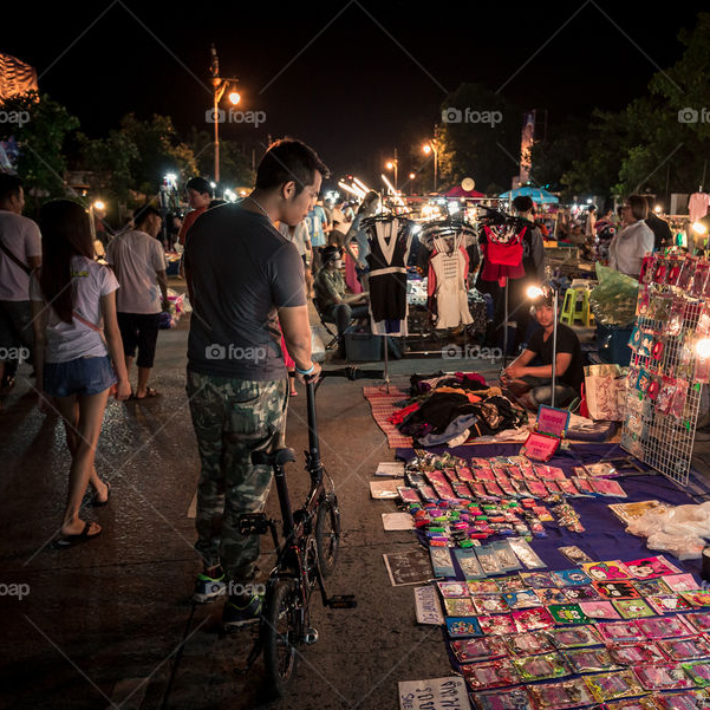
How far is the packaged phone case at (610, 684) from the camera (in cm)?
313.7
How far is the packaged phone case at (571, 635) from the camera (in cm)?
349.4
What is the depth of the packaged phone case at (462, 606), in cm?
375.2
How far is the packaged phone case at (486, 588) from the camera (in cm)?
397.3
